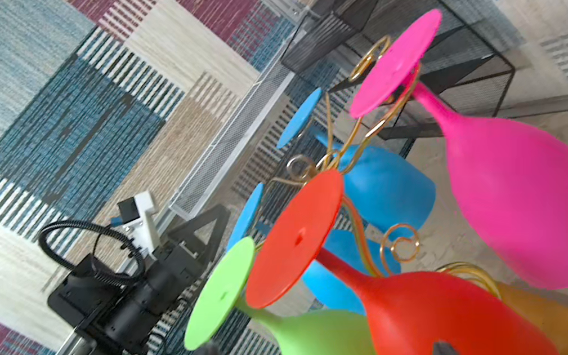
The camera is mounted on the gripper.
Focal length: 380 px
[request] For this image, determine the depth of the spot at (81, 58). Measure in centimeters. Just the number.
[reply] 81.0
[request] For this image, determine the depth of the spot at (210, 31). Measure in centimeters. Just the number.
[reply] 86.8
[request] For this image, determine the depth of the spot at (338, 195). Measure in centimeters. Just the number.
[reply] 18.7
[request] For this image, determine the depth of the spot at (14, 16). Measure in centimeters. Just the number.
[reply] 77.8
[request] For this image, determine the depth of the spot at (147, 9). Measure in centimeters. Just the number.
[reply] 83.4
